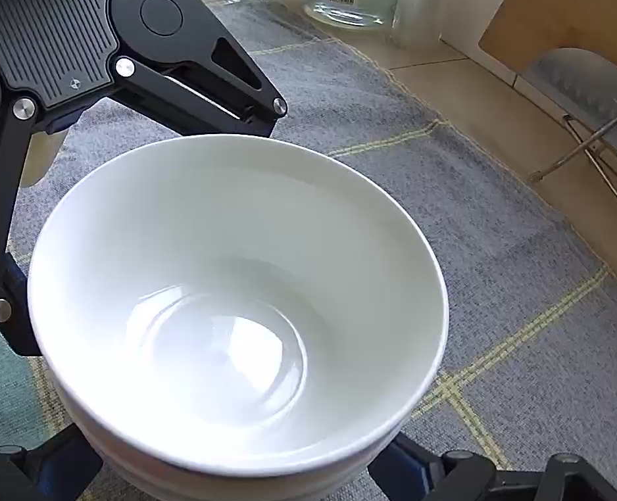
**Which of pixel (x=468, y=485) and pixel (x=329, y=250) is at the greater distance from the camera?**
pixel (x=329, y=250)

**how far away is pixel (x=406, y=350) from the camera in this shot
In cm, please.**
about 12.0 cm

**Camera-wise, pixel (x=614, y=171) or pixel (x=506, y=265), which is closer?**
pixel (x=506, y=265)

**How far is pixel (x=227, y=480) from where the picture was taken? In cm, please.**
about 8.2 cm

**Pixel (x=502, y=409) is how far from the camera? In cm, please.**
about 20.0 cm

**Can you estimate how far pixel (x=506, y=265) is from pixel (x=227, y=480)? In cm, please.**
about 22.0 cm

